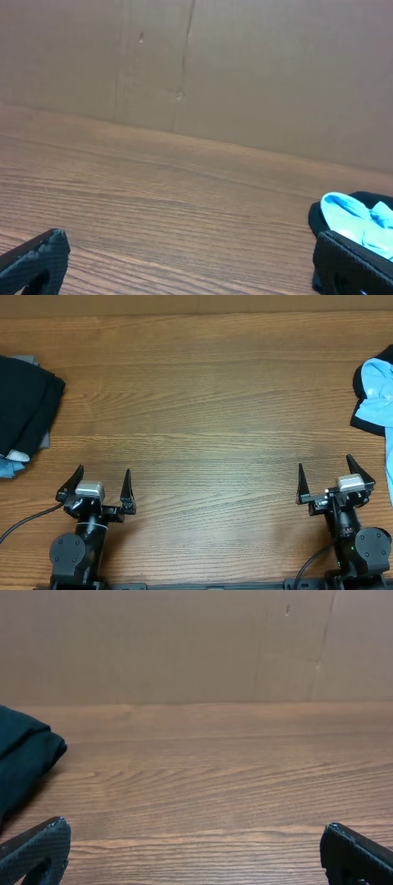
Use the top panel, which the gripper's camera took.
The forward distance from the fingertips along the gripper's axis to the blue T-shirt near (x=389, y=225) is 238 mm.
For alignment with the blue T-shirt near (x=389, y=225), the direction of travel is right.
